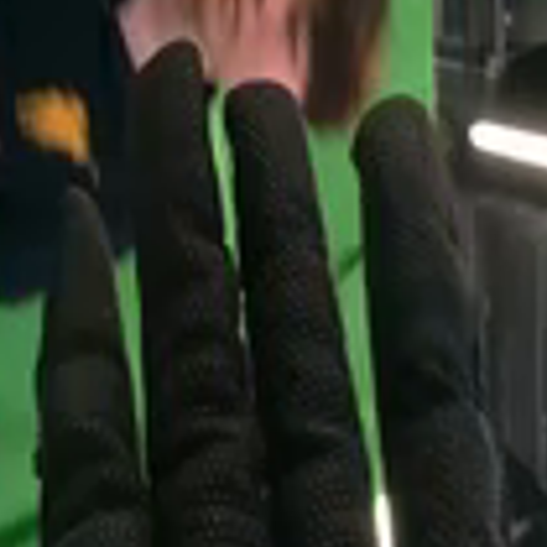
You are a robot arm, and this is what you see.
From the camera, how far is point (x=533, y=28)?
2.46 metres.
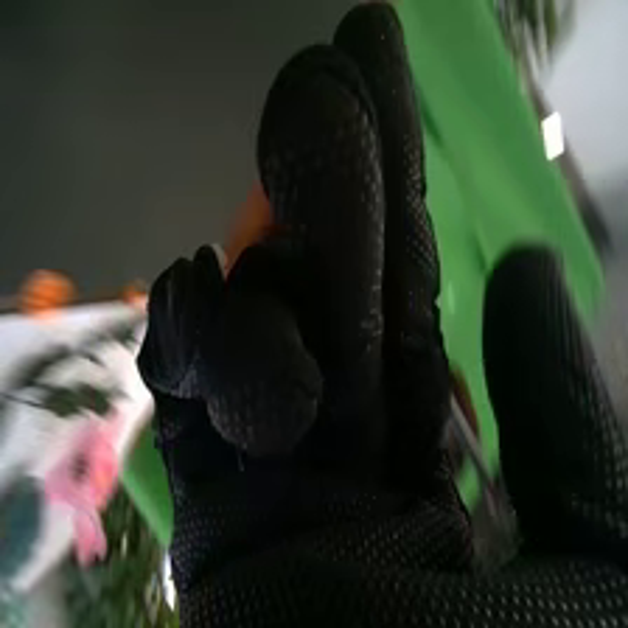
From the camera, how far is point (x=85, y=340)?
0.21 metres.
